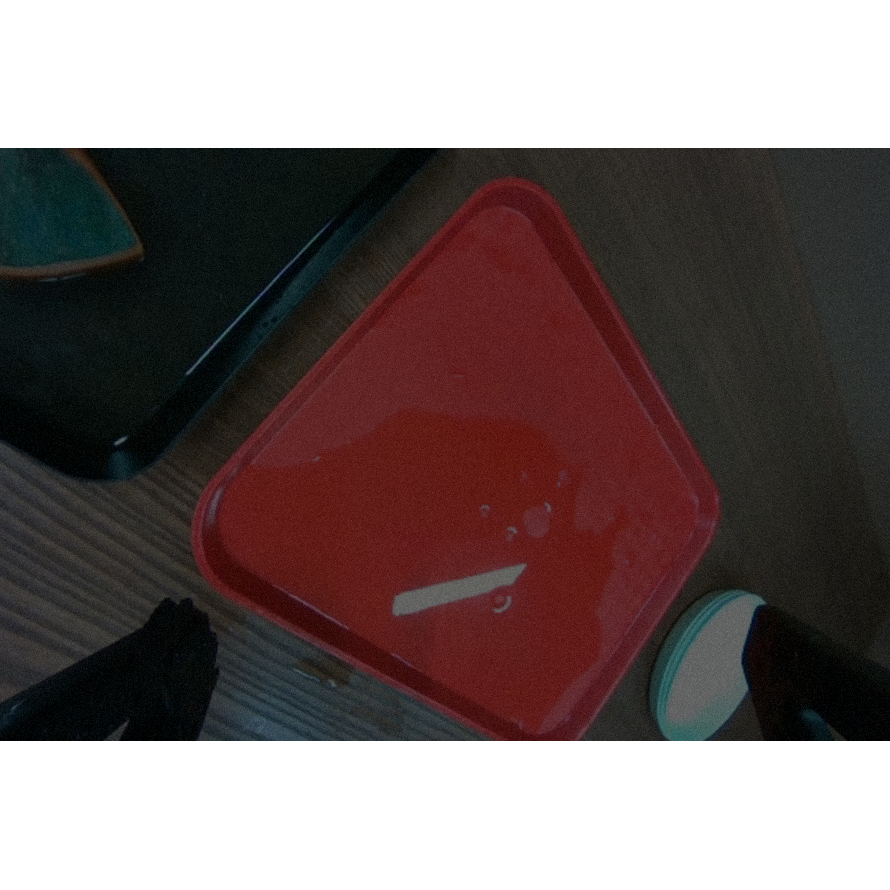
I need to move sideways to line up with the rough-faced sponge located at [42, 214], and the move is 0.161 meters to the left.
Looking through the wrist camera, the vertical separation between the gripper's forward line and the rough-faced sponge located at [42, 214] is 0.063 meters up.
